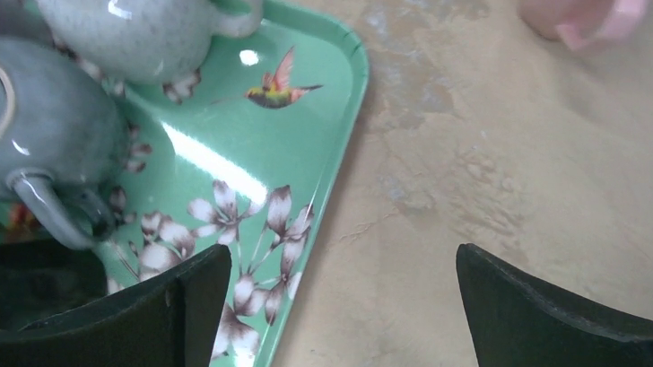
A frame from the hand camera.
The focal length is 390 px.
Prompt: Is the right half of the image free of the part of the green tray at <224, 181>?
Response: yes

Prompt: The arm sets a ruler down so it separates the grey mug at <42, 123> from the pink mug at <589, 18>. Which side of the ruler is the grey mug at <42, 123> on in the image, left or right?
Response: left

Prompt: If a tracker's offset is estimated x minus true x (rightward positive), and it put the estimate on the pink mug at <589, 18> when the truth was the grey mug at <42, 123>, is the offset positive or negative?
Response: positive

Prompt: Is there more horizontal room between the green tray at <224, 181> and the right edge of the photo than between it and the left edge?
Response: yes

